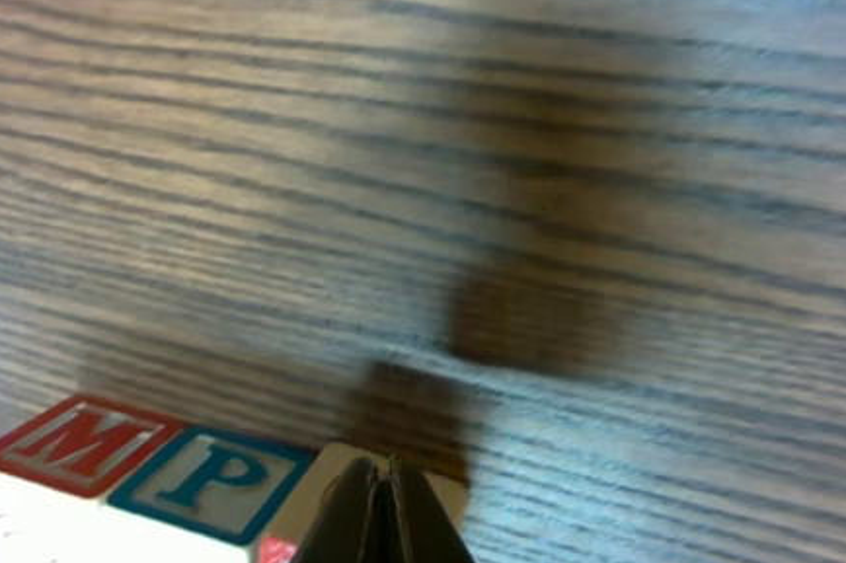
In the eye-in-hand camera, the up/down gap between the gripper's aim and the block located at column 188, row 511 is 15mm down.
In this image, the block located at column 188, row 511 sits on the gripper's left.
